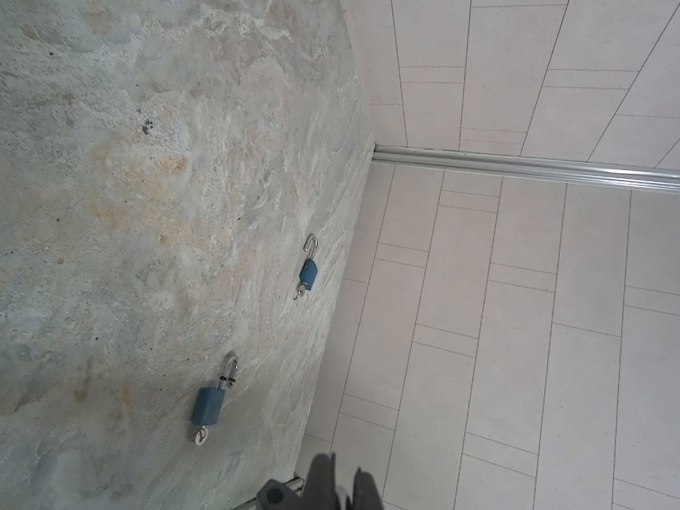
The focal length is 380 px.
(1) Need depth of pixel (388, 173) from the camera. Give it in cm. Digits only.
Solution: 98.0
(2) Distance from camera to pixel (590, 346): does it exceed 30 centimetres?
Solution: Yes.
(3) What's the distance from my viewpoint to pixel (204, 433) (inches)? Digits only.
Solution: 16.3
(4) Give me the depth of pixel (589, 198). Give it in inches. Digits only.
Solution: 33.2
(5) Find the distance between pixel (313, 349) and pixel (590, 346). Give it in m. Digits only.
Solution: 0.541
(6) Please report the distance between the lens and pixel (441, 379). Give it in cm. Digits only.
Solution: 80.4
